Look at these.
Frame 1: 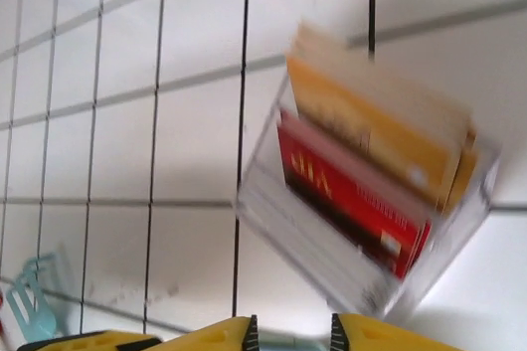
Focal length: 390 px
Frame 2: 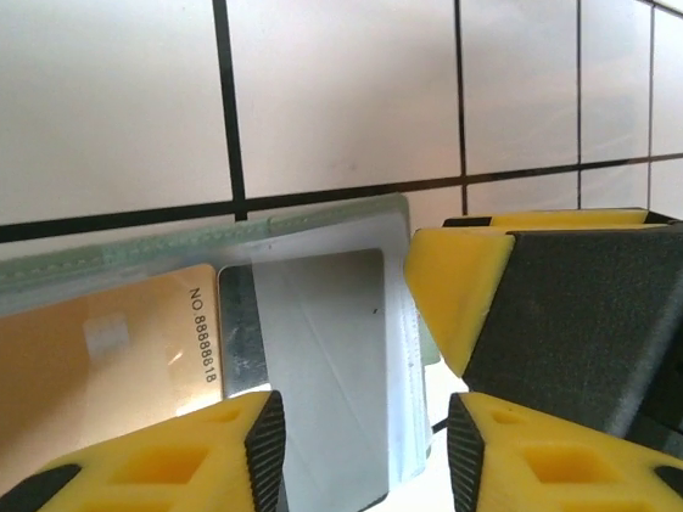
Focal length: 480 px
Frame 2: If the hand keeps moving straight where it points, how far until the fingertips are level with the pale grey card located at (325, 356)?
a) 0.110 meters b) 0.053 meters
b
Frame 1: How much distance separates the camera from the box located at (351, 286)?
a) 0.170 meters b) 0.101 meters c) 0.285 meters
a
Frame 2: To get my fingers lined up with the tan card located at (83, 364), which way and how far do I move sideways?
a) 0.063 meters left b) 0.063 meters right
a
